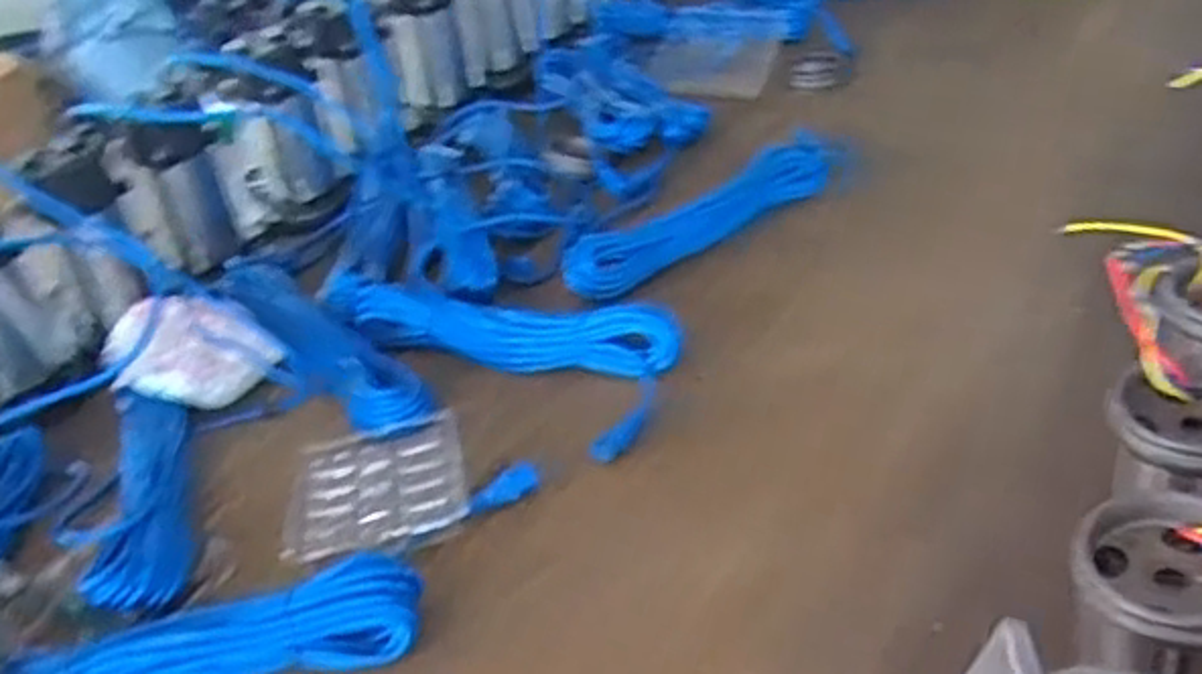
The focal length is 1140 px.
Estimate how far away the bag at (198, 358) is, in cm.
109.8
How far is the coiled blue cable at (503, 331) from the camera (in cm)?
114.0
